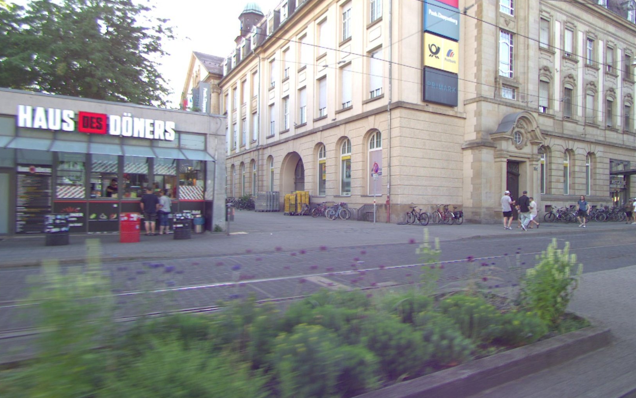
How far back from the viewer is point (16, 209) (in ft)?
42.0

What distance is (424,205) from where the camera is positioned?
77.3 feet

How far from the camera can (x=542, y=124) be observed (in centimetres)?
2849

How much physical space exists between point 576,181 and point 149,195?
32114 millimetres

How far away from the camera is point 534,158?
2688cm

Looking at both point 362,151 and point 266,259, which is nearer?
point 266,259

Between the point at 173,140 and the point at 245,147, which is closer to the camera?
the point at 173,140

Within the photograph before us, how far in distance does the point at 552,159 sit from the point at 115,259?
102 ft

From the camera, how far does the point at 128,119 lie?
46.8 feet

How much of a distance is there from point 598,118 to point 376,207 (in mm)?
23681

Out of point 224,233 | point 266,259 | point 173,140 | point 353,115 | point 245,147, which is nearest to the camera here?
point 266,259

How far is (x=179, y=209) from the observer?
42.3ft

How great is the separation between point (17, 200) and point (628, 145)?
1793 inches

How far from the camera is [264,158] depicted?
40.4 m

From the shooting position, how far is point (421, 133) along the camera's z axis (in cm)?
2340

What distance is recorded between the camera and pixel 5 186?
1262 centimetres

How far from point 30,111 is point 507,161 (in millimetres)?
28513

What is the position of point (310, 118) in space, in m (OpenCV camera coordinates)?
(-0.63, -6.37, 31.70)

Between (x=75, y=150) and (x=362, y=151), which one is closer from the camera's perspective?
(x=75, y=150)

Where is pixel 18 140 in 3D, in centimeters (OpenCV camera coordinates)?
(-968, -180, 1244)

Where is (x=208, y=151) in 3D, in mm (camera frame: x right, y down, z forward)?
(-4467, -1882, 15721)

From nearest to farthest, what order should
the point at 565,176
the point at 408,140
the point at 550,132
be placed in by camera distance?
1. the point at 408,140
2. the point at 550,132
3. the point at 565,176

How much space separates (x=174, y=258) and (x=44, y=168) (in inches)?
315
